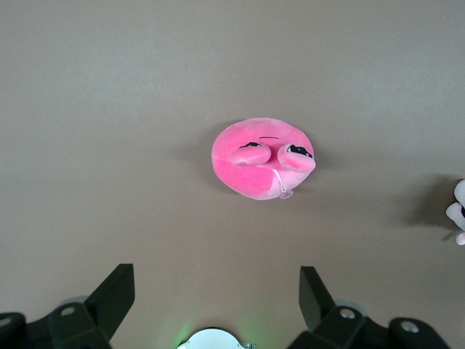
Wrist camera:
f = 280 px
The pink toy at pixel column 262, row 156, relative to the gripper: left side or right side? right
By how much should the gripper move forward to bring its tips level with the pink toy at pixel column 262, row 156? ~25.9 cm
My hand camera: how far up or down to the pink toy at pixel column 262, row 156 from my aim? 7.1 cm up
